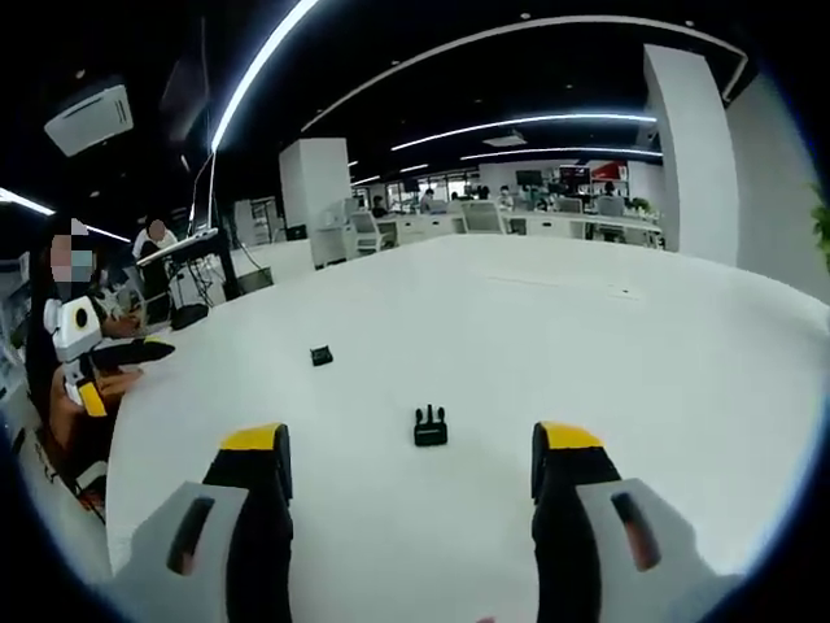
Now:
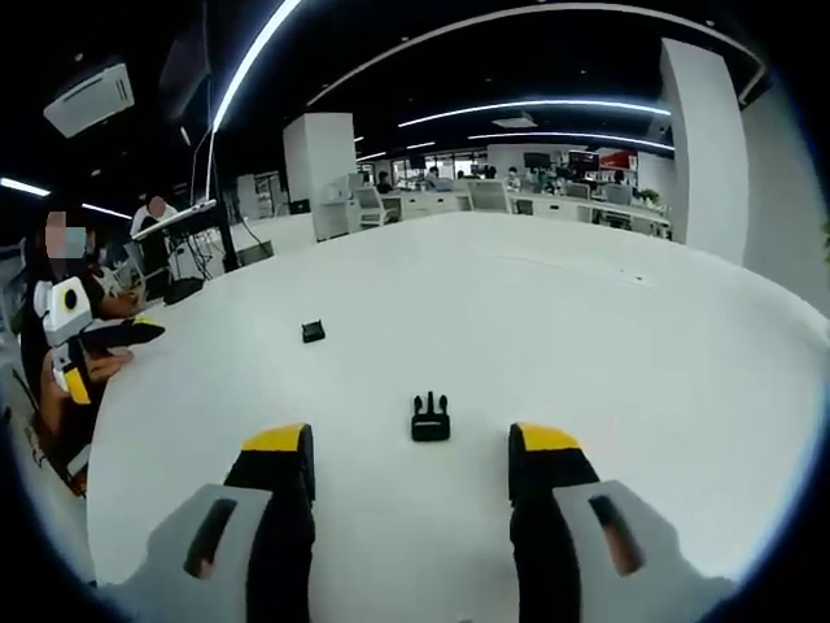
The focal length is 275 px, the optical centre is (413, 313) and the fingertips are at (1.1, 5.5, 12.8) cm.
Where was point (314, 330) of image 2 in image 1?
[322, 354]
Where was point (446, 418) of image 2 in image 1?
[444, 426]
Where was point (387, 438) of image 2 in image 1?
[390, 447]
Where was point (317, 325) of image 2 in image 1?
[324, 349]
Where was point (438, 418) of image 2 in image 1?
[437, 426]
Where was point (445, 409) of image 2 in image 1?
[443, 419]
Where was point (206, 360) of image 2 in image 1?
[217, 384]
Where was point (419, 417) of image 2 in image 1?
[420, 426]
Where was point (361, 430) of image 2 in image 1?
[367, 441]
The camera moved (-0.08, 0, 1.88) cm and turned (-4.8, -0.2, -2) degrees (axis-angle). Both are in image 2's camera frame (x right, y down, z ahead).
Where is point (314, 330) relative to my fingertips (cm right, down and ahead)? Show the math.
In image 1: (322, 354)
Lens distortion: small
With the camera's turn undone = (322, 354) rotated by (4.8, 0.2, 2) degrees = (323, 328)
Shift in x = 323 - 314 = 9 px, too small to triangulate
Depth ≈ 23.9 cm
Right of the camera ≈ -9.0 cm
Down from the camera ≈ 1.6 cm
Offset = (right, down, depth) - fingertips = (-9.0, 1.6, 23.9) - (1.1, 5.5, 12.8) = (-10.1, -3.9, 11.1) cm
Would the fingertips close on that exact spot? no
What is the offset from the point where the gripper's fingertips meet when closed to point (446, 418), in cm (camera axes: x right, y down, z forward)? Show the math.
In image 1: (444, 426)
Lens distortion: too large to triangulate
Depth ≈ 13.5 cm
Right of the camera ≈ 1.7 cm
Down from the camera ≈ 5.5 cm
Offset = (right, down, depth) - fingertips = (1.7, 5.5, 13.5) - (1.1, 5.5, 12.8) = (0.6, 0.0, 0.7) cm
Would the fingertips close on that exact spot? maybe
